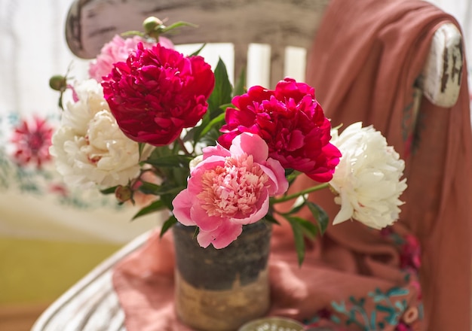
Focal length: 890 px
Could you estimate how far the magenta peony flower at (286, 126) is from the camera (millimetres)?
Roughly 902 millimetres from the viewpoint.
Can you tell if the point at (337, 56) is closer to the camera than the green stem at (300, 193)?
no
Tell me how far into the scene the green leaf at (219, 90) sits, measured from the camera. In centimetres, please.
It's about 110.6 centimetres away.
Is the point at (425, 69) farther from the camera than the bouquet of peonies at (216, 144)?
yes
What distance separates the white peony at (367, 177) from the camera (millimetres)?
The white peony at (367, 177) sits about 978 millimetres away.
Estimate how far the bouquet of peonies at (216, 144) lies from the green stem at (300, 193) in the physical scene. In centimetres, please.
It comes to 17.8 centimetres.
